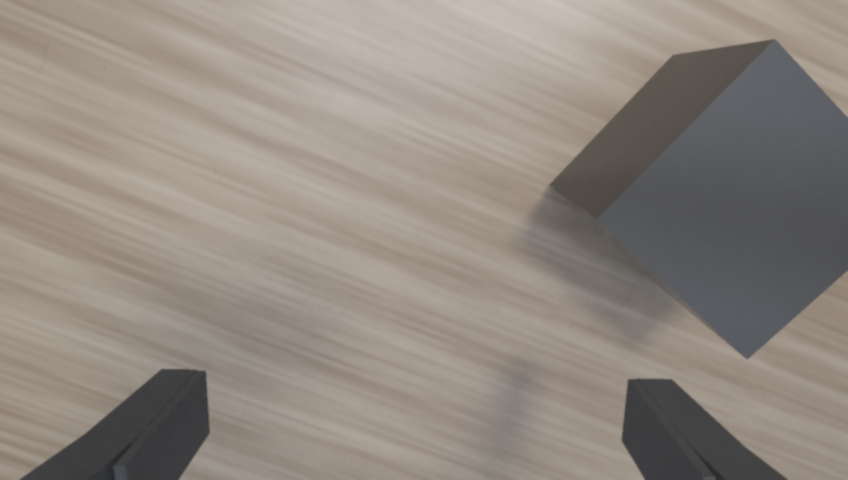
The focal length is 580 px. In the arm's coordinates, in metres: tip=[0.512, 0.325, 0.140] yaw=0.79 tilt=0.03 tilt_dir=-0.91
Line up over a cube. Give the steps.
Cube: pixel (724, 187)
Going straight down, the gripper lands at: (420, 293)
Error right in the picture ≈ 0.077 m
Error up in the picture ≈ 0.051 m
Picture right, in the arm's axes = (cos(yaw), sin(yaw)) = (cos(0.79), sin(0.79)) = (0.704, 0.710)
Picture up, in the arm's axes = (-sin(yaw), cos(yaw)) = (-0.710, 0.704)
Move = error right * picture right + error up * picture up = 0.077 * (0.704, 0.710) + 0.051 * (-0.710, 0.704) = (0.018, 0.091) m
Goal = tip + move = (0.512, 0.325) + (0.018, 0.091) = (0.530, 0.416) m
Distance to move = sqrt(0.018^2 + 0.091^2) = 0.093 m
Lined up before the move (within 0.02 m)? 0.093 >= 0.02, so no
